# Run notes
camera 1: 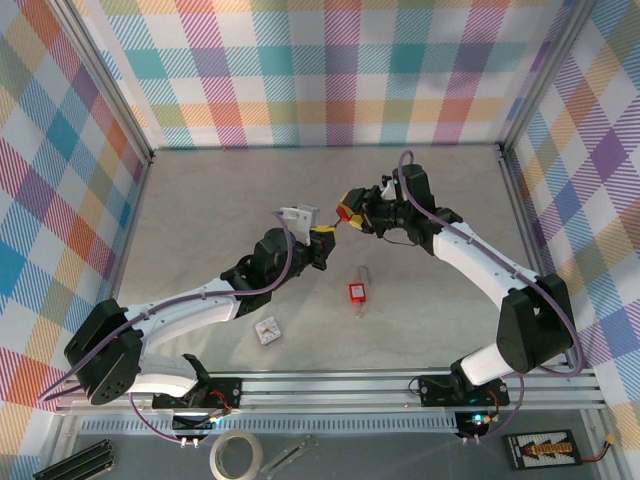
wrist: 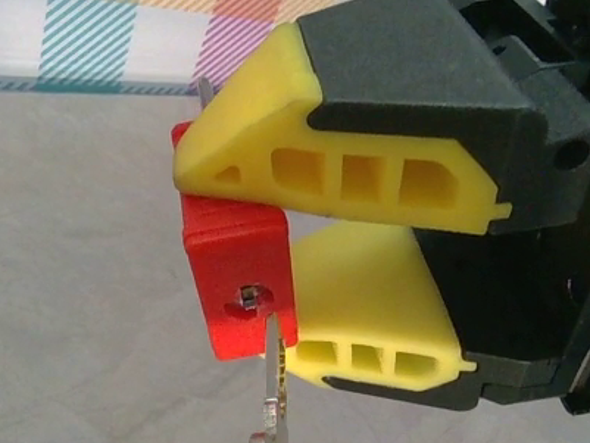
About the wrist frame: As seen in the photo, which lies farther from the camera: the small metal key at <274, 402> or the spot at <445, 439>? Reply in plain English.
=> Farther: the spot at <445, 439>
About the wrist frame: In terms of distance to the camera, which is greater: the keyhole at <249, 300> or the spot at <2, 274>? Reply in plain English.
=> The spot at <2, 274> is further.
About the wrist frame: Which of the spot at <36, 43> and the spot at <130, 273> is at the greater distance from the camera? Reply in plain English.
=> Farther: the spot at <36, 43>
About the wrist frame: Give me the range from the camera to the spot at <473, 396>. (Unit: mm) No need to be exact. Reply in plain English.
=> 140mm from the camera.
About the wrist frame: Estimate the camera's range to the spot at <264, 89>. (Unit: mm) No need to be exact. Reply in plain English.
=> Depth: 108mm.
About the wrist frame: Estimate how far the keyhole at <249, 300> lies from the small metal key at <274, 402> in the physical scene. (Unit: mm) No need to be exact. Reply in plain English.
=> Best guess: 36mm.
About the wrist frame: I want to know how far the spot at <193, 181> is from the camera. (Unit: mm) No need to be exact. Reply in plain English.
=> Depth: 115mm.
